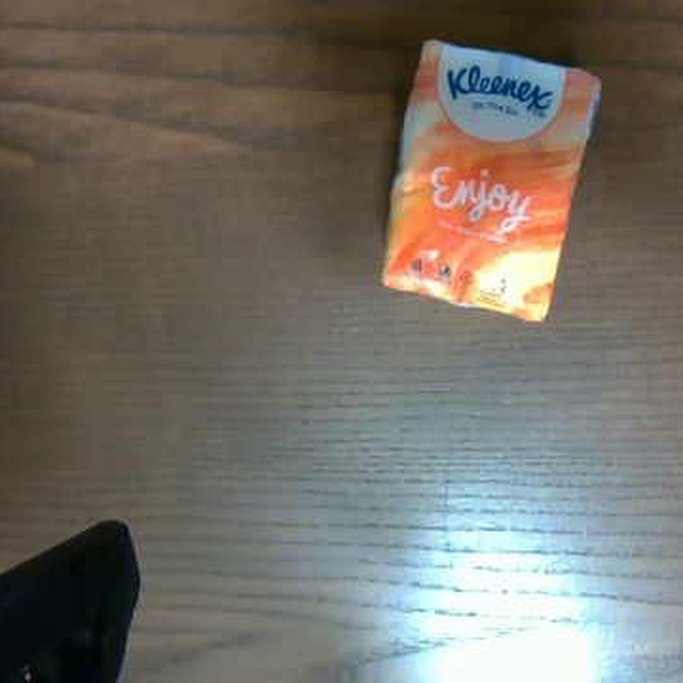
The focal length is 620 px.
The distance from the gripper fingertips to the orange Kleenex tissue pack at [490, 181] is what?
Roughly 11.5 cm
